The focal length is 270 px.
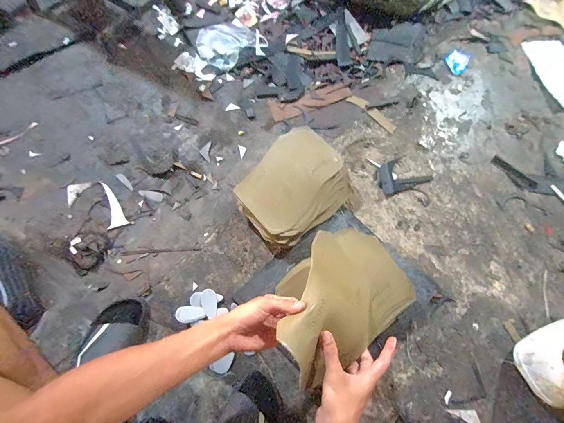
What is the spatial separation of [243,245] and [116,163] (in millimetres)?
469

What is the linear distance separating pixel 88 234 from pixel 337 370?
700 millimetres

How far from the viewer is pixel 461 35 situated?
2.948 ft

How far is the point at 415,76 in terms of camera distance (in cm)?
83.2

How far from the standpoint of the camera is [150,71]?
0.933 metres

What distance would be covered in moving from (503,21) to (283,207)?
40.28 inches

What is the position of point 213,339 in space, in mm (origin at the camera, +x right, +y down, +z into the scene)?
(-97, 180, 377)

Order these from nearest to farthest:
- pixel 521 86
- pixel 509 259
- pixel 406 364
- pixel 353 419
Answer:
1. pixel 353 419
2. pixel 406 364
3. pixel 509 259
4. pixel 521 86

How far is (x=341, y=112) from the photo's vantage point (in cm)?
78.3

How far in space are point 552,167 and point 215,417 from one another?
3.301 ft

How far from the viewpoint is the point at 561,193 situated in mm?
680

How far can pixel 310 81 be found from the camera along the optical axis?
2.889 feet

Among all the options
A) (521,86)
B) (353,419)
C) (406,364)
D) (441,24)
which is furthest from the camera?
(441,24)

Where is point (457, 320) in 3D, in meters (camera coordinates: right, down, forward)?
(0.381, 0.236, 0.582)

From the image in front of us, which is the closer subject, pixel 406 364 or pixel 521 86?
pixel 406 364

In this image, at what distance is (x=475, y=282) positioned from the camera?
615 mm

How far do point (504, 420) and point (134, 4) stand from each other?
153.7 cm

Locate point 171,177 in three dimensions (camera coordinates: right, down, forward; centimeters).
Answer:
(-32.2, -9.8, 78.2)

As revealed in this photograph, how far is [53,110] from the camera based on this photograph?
2.867ft

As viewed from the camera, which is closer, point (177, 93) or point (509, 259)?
point (509, 259)

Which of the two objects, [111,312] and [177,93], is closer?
[111,312]

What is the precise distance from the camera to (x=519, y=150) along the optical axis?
2.395 ft

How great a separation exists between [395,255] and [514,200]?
349 mm
